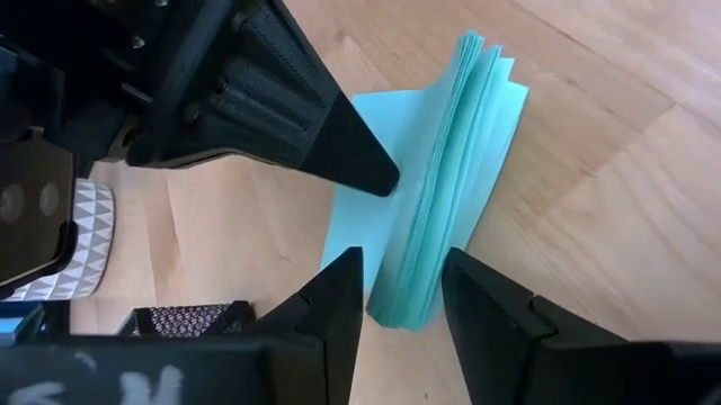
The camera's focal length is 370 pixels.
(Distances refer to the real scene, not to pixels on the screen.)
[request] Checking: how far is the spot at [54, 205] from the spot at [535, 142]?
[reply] 5.9 in
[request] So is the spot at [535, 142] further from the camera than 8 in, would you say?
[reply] no
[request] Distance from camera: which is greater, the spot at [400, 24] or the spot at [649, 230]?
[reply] the spot at [400, 24]
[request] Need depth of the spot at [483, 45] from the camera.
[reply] 4.6 in
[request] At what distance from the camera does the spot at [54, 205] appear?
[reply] 4.6 in
